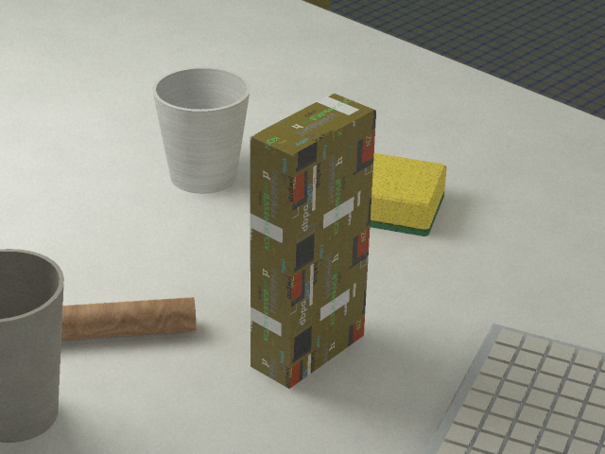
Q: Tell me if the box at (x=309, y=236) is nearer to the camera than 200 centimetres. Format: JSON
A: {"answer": true}
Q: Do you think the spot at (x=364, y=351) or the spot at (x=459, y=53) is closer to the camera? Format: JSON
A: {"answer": "spot at (x=364, y=351)"}
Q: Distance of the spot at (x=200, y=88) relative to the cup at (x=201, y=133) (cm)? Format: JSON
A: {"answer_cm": 7.4}
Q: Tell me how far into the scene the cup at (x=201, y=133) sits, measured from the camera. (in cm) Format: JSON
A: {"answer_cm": 110.7}
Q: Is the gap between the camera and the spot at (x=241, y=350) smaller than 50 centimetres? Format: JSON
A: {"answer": false}
